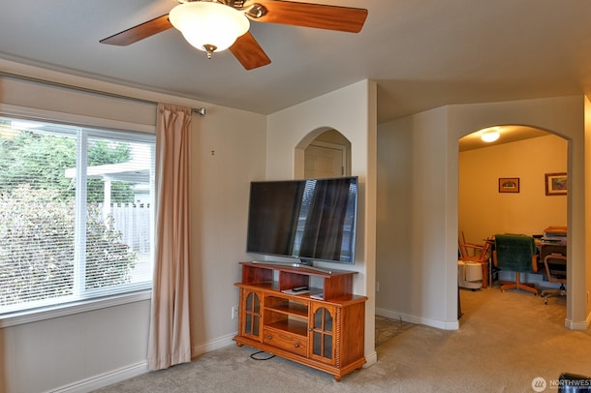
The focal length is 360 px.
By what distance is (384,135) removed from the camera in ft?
15.6

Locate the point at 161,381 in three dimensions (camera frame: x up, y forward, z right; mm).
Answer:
(-1473, 2883, -1066)

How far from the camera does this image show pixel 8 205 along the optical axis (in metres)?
2.46

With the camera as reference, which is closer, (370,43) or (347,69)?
(370,43)

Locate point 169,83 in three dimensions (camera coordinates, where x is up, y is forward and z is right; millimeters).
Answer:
(954, 3064, -1070)

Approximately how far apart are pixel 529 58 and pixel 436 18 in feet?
3.53

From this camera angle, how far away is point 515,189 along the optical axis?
21.9 feet

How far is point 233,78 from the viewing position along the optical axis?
2.96m

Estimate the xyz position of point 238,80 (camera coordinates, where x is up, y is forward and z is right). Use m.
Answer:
(0.96, 3.01, -0.47)

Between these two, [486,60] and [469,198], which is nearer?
[486,60]

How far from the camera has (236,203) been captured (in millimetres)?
3807

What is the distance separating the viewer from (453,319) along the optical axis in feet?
13.3

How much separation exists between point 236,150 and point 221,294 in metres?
1.49

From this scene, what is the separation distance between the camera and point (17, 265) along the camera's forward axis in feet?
8.20

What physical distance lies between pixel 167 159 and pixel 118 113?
522mm

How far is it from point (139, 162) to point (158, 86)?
67 centimetres

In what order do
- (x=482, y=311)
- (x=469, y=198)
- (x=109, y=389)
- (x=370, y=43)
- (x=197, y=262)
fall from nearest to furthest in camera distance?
(x=370, y=43), (x=109, y=389), (x=197, y=262), (x=482, y=311), (x=469, y=198)

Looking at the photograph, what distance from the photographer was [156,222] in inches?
121

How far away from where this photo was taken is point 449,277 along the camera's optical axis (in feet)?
13.3

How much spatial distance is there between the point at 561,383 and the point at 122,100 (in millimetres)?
3327

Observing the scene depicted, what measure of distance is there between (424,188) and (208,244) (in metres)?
2.55

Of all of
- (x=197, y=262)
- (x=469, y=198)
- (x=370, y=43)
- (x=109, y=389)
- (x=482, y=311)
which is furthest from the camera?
(x=469, y=198)
